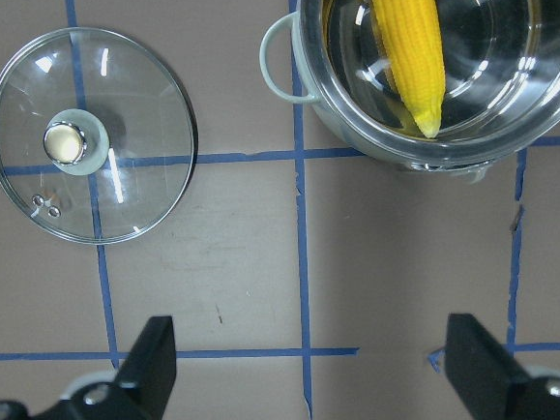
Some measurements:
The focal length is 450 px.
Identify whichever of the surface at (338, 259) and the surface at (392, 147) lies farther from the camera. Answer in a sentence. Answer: As for the surface at (338, 259) and the surface at (392, 147), the farther away is the surface at (338, 259).
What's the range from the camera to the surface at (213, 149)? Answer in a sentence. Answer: Measured from the camera, the surface at (213, 149) is 50.3 centimetres away.
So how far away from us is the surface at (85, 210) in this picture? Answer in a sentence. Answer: The camera's distance to the surface at (85, 210) comes out to 52.2 centimetres.
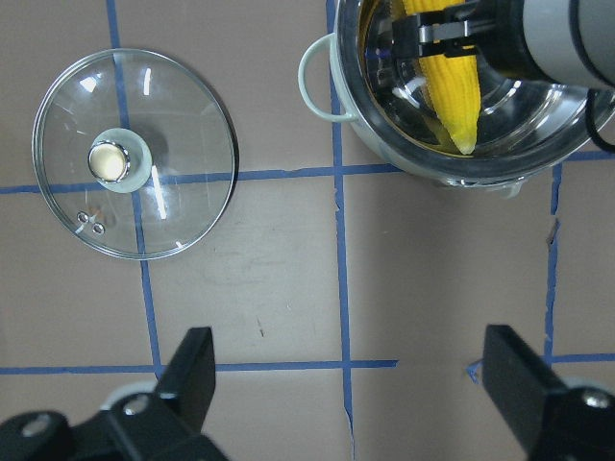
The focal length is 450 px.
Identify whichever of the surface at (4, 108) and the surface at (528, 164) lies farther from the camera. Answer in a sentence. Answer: As for the surface at (4, 108) and the surface at (528, 164), the farther away is the surface at (4, 108).
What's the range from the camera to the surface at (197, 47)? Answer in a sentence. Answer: Measured from the camera, the surface at (197, 47) is 48.8 centimetres away.
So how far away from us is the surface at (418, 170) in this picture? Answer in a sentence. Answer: The camera's distance to the surface at (418, 170) comes out to 39.1 centimetres.
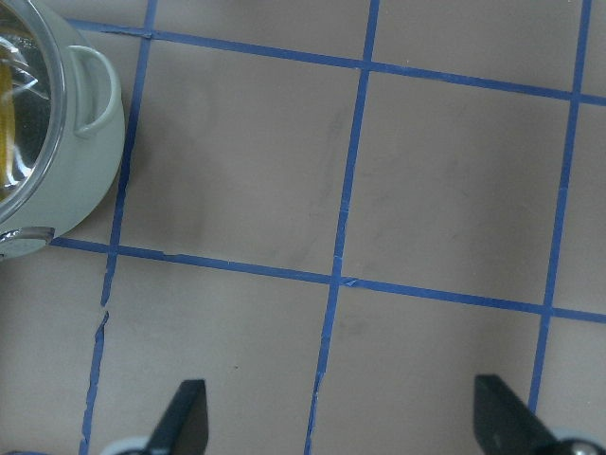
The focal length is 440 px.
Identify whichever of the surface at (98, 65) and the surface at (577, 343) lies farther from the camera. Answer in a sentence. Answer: As for the surface at (98, 65) and the surface at (577, 343), the farther away is the surface at (577, 343).
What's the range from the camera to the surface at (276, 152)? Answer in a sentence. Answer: Measured from the camera, the surface at (276, 152) is 48.0 centimetres away.
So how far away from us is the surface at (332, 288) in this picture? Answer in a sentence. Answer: The camera's distance to the surface at (332, 288) comes out to 48.1 centimetres.
